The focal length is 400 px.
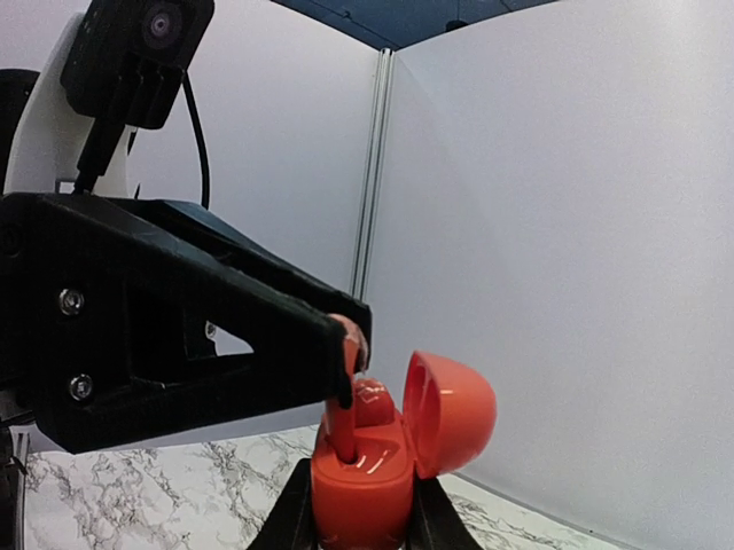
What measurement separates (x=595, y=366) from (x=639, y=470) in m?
0.19

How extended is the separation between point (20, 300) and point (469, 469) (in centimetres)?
77.6

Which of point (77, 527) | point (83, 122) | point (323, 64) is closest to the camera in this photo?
point (83, 122)

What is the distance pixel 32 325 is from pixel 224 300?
0.05 meters

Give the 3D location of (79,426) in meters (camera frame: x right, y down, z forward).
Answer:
(-0.068, 0.038, 0.075)

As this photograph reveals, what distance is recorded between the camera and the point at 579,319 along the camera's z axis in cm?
56.4

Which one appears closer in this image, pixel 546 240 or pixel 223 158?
pixel 546 240

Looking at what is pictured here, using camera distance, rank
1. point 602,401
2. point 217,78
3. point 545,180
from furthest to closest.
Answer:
point 217,78
point 545,180
point 602,401

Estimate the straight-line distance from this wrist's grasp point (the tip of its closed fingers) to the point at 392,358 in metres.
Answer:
0.80

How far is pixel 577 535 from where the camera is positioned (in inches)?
17.90

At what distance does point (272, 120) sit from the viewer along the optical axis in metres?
0.78

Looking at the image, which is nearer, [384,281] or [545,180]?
[545,180]

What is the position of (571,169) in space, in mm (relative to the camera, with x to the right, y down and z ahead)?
(365, -176, 589)

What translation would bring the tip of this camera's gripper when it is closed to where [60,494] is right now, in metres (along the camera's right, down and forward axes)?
(-0.427, 0.267, 0.299)

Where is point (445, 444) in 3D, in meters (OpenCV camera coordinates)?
(0.017, 0.032, 0.068)

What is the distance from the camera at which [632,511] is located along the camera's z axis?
43.6 centimetres

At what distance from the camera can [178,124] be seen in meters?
0.65

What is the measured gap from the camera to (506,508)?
0.55m

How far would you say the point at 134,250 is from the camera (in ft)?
0.23

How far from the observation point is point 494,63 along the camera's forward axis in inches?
28.00

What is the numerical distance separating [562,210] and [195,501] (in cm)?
74.4

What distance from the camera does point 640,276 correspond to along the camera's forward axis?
1.616 ft

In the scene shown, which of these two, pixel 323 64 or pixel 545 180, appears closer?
pixel 545 180

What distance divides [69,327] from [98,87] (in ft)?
0.21

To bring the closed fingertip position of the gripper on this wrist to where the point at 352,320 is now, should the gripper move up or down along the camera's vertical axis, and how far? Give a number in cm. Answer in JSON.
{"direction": "up", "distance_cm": 4.1}

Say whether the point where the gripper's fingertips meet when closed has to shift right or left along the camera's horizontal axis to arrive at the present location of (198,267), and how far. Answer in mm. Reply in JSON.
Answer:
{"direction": "left", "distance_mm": 31}

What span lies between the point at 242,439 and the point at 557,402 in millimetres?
589
